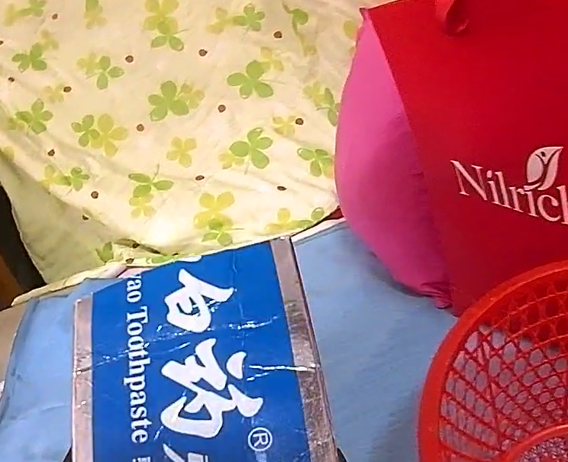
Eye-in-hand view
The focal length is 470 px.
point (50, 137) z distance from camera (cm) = 105.8
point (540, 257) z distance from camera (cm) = 34.0
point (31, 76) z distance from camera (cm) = 103.9
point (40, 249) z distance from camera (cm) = 117.8
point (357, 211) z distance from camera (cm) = 64.9
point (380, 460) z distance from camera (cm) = 35.1
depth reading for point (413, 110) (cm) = 38.7
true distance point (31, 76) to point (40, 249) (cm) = 48.3
